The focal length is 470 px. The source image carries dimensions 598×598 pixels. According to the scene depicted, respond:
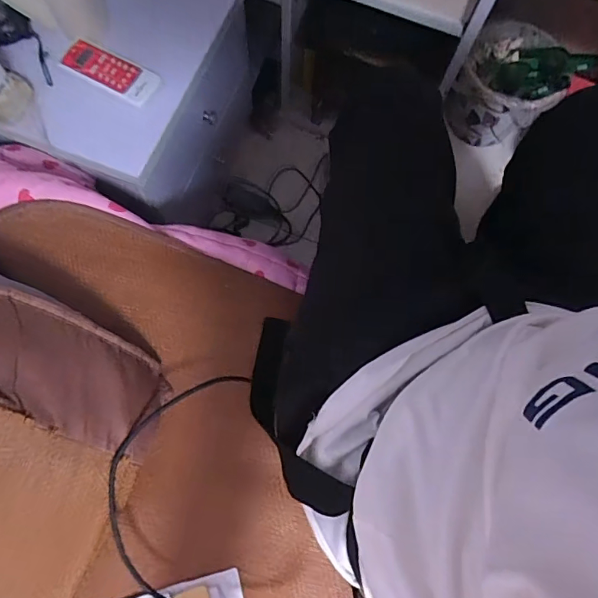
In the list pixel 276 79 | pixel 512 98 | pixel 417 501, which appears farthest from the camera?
pixel 276 79

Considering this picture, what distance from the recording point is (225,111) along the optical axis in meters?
1.03

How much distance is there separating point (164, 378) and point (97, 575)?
0.22m

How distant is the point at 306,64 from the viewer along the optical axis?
99.1 centimetres

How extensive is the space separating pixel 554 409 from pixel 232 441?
1.278 ft

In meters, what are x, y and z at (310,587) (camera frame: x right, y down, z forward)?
(0.012, 0.304, 0.507)

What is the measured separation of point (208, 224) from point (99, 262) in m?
0.52

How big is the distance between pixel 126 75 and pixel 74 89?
2.84 inches

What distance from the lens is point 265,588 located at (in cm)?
50.6

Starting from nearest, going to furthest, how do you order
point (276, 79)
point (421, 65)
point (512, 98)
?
point (421, 65)
point (512, 98)
point (276, 79)

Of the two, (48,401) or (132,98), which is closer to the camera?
(48,401)

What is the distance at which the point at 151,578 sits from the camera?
50.1 centimetres

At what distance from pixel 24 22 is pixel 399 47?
589 mm

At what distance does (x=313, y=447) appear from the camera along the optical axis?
37.4cm

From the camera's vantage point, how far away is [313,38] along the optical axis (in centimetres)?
90.6

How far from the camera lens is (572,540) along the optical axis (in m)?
0.14

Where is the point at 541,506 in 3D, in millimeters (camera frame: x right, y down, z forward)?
(87, 74, 172)

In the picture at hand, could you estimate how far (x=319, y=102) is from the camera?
109.4 centimetres

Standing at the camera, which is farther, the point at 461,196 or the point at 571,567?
the point at 461,196

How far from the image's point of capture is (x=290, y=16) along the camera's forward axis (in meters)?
0.86

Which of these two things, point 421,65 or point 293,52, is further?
point 293,52

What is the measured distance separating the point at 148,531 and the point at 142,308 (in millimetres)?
244

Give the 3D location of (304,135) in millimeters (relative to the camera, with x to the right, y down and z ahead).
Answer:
(14, -408, 1155)
